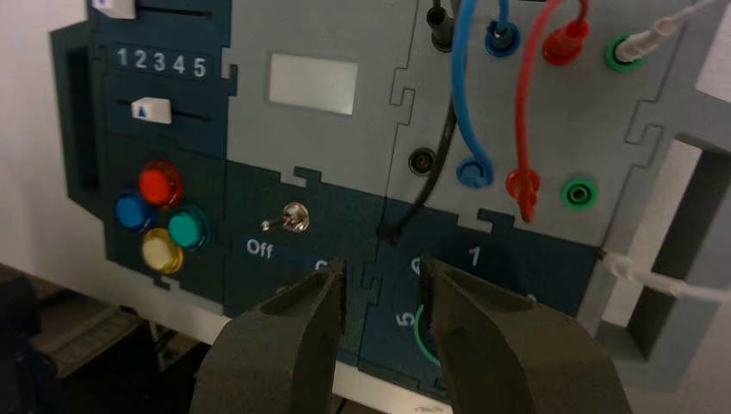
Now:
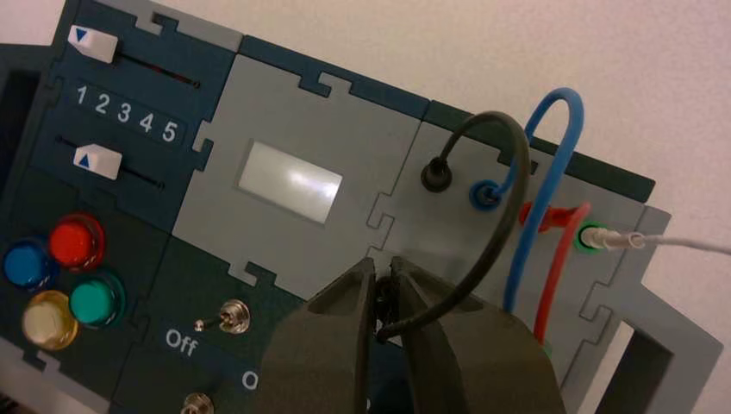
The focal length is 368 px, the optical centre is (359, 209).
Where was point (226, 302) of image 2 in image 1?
[286, 205]
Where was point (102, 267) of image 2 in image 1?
[184, 201]
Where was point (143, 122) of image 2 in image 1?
[176, 66]
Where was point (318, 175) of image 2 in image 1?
[336, 69]
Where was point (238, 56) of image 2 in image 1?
out of view
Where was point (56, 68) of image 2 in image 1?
[97, 39]
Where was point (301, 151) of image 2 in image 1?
[314, 49]
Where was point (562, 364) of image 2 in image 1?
[612, 193]
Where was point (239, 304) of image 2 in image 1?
[297, 205]
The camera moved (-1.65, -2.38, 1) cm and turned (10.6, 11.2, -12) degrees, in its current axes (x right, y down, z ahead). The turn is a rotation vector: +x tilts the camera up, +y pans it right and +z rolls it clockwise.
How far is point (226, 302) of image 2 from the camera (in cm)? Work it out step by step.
Match in image 1: (286, 205)
Lens distortion: small
With the camera's turn undone = (286, 205) rotated by (-10.6, -11.2, 12) degrees = (201, 251)
Parallax in y = 251 - 302 = -51 px
Pixels from centre = 251 - 209 = 42 px
Depth = (focal length * move down - pixels from centre * move ahead) / parallax = (368 * (-2.38) - 42 * 1) / (-51) = (-875.84 - 42) / (-51) = -917.84 / (-51) = 18.0 cm
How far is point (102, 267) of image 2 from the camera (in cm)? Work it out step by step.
Match in image 1: (184, 201)
Lens distortion: small
With the camera's turn undone = (184, 201) rotated by (-10.6, -11.2, 12) degrees = (84, 223)
Parallax in y = 223 - 267 = -44 px
Pixels from centre = 223 - 209 = 14 px
Depth = (focal length * move down - pixels from centre * move ahead) / parallax = (368 * (-2.38) - 14 * 1) / (-44) = (-875.84 - 14) / (-44) = -889.84 / (-44) = 20.2 cm
